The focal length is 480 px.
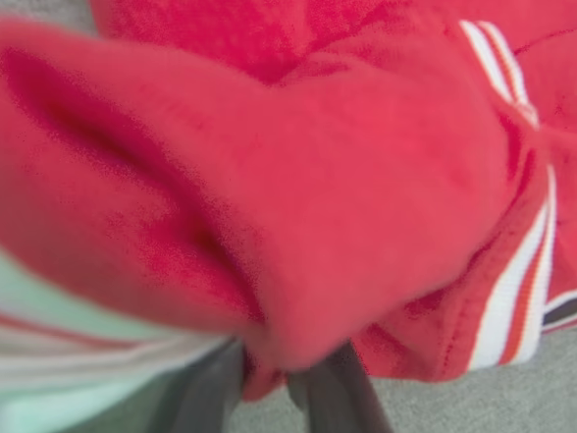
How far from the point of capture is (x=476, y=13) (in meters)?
0.126

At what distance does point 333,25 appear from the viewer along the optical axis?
0.364 ft

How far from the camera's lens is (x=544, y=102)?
118 millimetres

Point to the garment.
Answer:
(365, 191)

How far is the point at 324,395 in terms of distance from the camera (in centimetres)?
7.3

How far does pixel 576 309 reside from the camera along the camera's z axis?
126mm

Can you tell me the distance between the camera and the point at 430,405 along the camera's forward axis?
0.127m

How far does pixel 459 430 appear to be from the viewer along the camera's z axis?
13.2 centimetres
